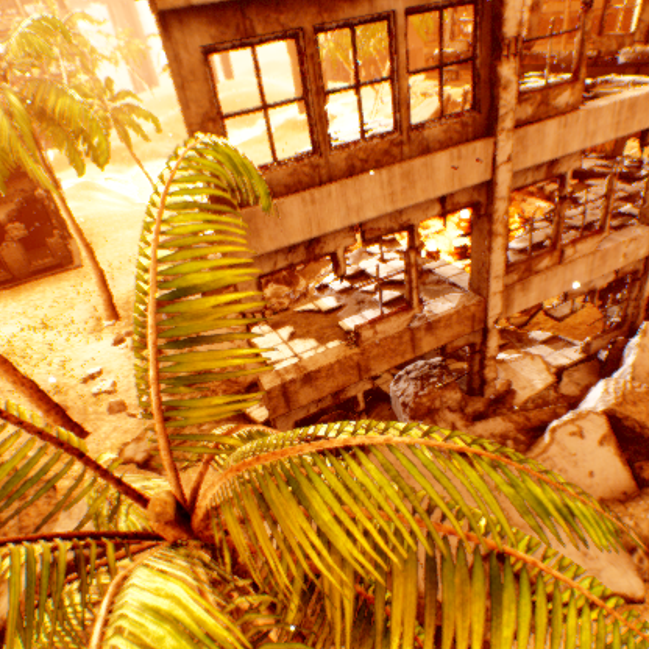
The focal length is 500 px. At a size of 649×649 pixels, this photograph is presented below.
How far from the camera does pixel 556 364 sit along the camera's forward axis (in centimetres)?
1266

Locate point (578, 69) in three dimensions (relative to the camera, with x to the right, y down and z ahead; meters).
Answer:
(4.36, -4.31, 8.97)

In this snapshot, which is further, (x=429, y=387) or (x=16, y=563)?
(x=429, y=387)

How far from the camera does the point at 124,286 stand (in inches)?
982

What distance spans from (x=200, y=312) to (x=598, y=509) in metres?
2.42

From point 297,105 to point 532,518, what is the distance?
7087 centimetres

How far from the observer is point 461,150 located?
8.38 meters

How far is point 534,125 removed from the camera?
29.1 feet

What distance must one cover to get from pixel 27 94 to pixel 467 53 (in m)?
15.3

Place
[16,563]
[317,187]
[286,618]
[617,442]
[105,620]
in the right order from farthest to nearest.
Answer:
[617,442] → [317,187] → [286,618] → [16,563] → [105,620]

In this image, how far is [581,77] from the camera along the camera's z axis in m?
9.03

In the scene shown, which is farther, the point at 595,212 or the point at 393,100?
the point at 595,212

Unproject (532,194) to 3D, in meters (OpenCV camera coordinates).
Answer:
(6.30, -3.84, 15.39)

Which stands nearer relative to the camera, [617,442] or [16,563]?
[16,563]

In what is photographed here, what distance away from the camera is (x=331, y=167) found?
7.64 m

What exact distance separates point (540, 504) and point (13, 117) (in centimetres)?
2164

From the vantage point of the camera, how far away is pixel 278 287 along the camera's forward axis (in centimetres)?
1752

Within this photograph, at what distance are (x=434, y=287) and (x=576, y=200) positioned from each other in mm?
6168

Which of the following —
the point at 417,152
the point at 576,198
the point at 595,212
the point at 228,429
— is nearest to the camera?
the point at 228,429

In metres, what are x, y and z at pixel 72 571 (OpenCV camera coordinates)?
(-5.27, 5.21, 10.08)

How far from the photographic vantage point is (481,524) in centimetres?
342

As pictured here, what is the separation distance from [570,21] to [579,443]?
45.6 meters

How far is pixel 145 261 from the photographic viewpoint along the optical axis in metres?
3.33
